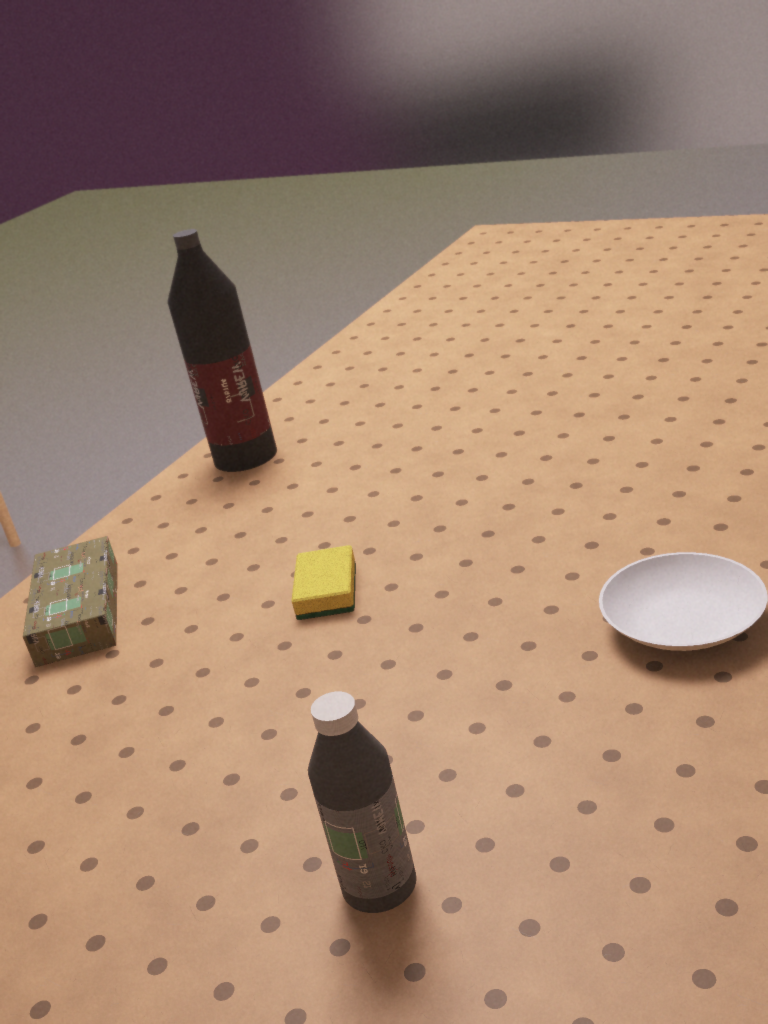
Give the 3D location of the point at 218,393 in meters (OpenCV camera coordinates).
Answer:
(-0.212, -0.152, 1.435)

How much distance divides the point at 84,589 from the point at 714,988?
76.2 cm

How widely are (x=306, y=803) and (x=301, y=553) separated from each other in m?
0.360

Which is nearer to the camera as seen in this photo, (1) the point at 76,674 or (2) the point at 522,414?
(1) the point at 76,674

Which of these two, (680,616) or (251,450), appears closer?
(680,616)

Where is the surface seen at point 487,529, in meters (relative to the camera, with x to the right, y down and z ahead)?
(0.115, 0.019, 1.242)

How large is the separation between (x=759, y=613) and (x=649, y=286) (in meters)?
0.955

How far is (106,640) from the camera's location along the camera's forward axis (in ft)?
3.835

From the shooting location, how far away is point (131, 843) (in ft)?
2.996

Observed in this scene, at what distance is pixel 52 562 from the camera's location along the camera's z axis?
127.5 cm

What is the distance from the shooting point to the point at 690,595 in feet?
3.478

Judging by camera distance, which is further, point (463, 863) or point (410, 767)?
point (410, 767)

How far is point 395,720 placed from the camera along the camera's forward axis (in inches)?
38.85

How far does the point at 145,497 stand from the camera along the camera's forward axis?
1.473 metres

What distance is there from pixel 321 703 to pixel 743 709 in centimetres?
37.6

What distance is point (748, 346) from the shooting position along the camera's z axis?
60.55 inches

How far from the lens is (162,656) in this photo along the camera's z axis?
1141 mm
